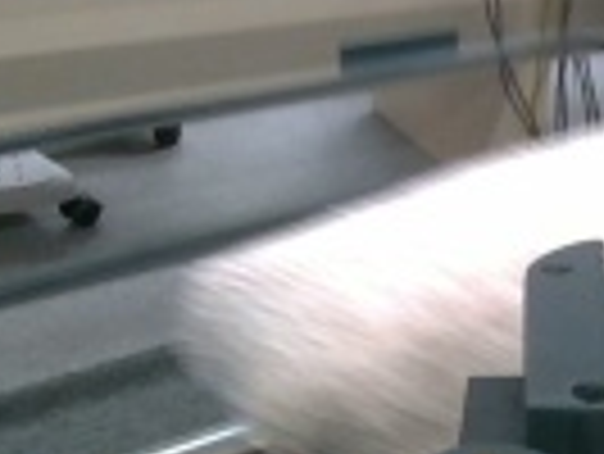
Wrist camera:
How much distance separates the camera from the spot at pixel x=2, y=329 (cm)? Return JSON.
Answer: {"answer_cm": 163.6}
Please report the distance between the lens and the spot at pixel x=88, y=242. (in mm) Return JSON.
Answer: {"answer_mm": 1830}
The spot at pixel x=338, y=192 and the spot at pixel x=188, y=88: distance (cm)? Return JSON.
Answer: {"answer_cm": 54.3}
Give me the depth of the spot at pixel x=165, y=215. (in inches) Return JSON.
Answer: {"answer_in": 75.4}
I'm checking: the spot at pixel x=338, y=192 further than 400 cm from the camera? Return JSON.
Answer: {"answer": false}
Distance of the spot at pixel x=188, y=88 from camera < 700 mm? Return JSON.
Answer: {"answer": false}
